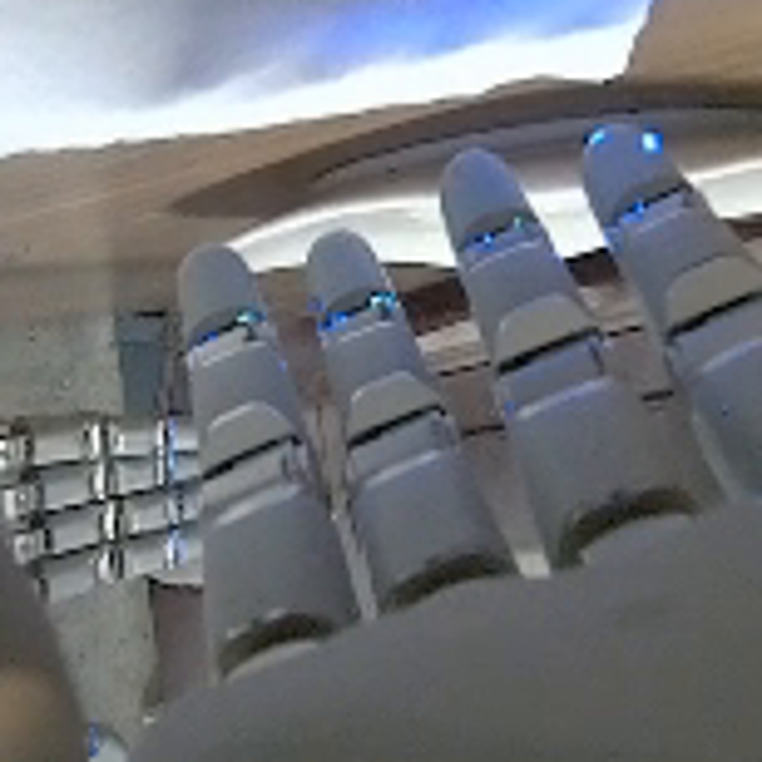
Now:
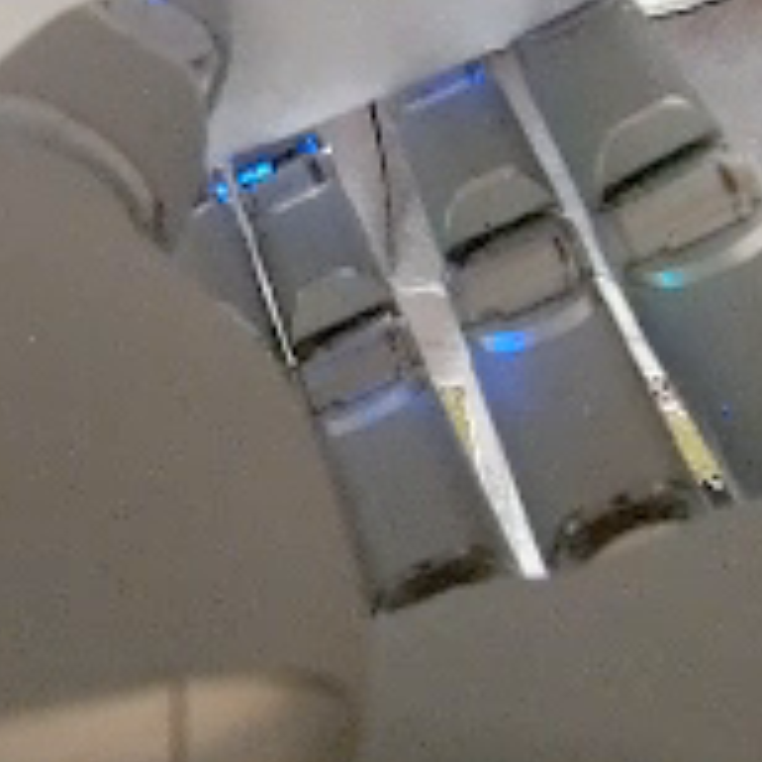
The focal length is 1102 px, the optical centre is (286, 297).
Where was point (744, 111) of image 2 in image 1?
out of view
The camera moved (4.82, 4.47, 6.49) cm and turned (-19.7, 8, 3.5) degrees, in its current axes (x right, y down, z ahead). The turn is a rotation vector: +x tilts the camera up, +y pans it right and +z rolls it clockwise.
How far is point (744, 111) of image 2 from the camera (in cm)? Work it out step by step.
In image 1: out of view, so can't triangulate
Depth by eye ≈ 63.9 cm
